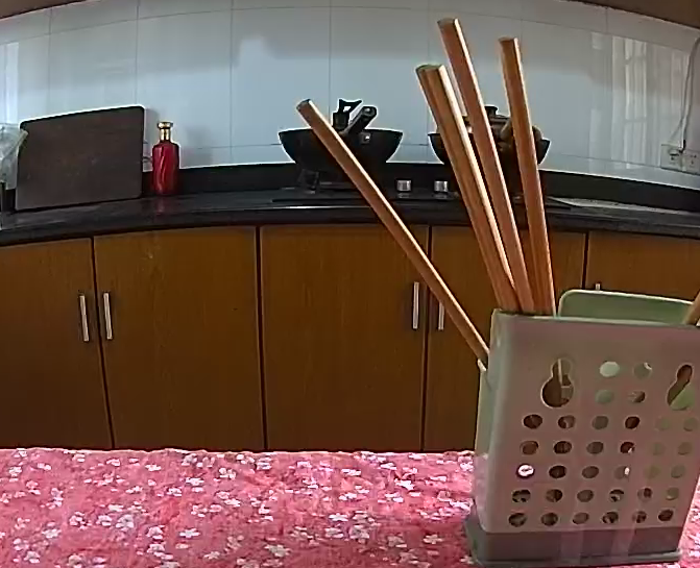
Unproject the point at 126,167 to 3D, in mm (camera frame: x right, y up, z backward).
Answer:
(-669, 378, -1856)

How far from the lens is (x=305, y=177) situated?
1712 millimetres

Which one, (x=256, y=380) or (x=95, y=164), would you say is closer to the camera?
(x=256, y=380)

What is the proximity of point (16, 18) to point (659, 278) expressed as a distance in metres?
2.104

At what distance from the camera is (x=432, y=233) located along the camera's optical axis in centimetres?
143.2

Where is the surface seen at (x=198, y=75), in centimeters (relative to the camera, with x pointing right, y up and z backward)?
(-46.1, 66.4, -189.1)

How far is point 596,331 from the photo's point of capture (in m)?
0.288

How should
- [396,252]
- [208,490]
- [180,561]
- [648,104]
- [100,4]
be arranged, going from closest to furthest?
[180,561], [208,490], [396,252], [100,4], [648,104]

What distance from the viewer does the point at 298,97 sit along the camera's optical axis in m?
1.919

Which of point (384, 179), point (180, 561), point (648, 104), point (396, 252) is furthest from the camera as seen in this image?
point (648, 104)

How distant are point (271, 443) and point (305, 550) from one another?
3.922 feet

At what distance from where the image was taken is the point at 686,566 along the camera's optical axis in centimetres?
31.0

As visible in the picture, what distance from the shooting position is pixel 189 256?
4.623 ft

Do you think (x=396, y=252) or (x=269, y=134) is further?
(x=269, y=134)

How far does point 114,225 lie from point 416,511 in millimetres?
1196

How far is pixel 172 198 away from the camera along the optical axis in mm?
1744

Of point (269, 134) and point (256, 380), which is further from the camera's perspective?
point (269, 134)

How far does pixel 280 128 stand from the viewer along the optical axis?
1.929 metres

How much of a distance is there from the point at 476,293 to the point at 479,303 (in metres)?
0.026

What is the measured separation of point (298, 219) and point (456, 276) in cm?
37.5

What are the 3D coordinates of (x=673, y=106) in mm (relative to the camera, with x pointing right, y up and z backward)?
(1087, 671, -1975)

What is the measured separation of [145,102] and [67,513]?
1753 mm

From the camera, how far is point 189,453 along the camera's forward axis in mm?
454
